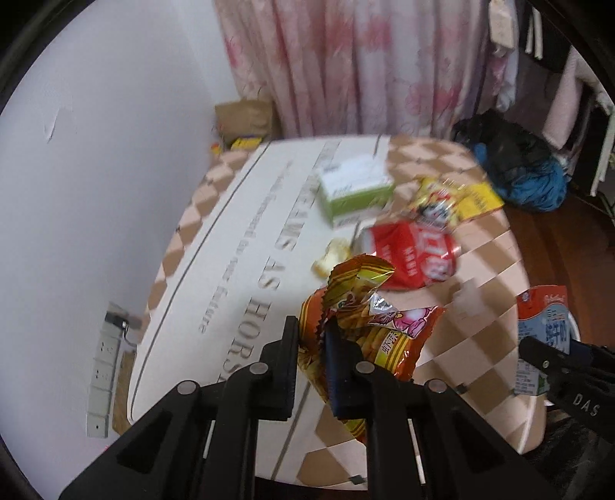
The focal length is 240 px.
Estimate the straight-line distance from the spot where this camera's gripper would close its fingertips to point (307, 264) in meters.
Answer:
0.17

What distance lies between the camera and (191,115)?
78.0 centimetres

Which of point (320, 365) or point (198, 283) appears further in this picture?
point (198, 283)

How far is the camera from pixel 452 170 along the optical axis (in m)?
0.34

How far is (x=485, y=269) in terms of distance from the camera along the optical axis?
9.72 inches

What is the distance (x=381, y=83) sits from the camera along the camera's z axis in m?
0.78

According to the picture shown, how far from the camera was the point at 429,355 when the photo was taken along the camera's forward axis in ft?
0.70

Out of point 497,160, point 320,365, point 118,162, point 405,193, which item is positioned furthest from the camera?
point 497,160

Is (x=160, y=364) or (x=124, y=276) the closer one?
(x=160, y=364)

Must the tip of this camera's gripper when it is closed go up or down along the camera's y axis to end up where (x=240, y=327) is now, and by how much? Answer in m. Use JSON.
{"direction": "down", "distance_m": 0.045}

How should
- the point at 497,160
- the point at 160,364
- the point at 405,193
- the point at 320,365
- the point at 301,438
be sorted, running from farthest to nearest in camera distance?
1. the point at 497,160
2. the point at 405,193
3. the point at 160,364
4. the point at 301,438
5. the point at 320,365

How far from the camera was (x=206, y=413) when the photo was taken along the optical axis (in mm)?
59

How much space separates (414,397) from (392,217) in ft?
0.93

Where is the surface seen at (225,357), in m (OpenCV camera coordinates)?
(-0.099, 0.114, 0.247)

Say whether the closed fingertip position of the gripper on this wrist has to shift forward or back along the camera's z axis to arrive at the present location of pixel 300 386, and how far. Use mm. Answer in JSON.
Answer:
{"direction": "forward", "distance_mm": 91}

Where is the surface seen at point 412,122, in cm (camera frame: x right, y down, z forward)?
(46.0, -61.2, 84.4)

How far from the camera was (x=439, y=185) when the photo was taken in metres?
0.27

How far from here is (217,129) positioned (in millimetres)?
995

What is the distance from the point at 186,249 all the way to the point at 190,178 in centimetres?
67.8

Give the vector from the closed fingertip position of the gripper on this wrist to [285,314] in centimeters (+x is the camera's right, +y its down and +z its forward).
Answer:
(-2.8, 2.8, 13.5)

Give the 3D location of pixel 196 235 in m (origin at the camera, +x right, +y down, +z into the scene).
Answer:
(-0.186, -0.042, 0.355)

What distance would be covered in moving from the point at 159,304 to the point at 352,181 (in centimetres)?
32.4

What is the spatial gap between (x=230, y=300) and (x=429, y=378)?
9.94 inches

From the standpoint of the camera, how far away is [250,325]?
10.43 inches

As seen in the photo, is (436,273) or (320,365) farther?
(436,273)

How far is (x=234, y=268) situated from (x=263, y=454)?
237mm

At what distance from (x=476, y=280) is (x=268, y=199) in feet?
1.08
